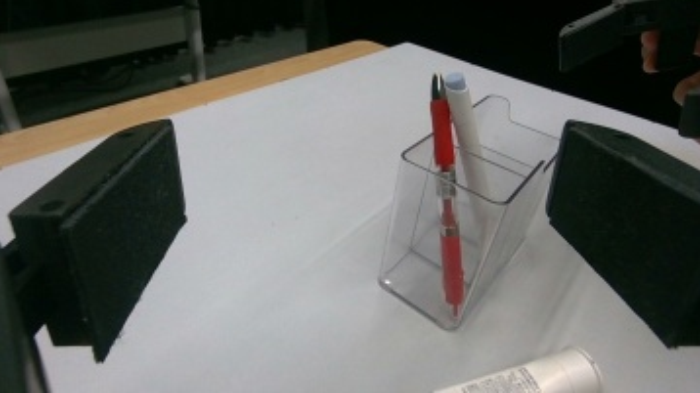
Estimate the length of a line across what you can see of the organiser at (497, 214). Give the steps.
True size ≈ 15.2 cm
Opposite edges: (395, 293), (515, 122)
Size in pixels = √((515 - 395)² + (293 - 122)²) = 209 px
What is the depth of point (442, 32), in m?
1.161
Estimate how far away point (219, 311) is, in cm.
26.3
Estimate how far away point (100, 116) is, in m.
0.490
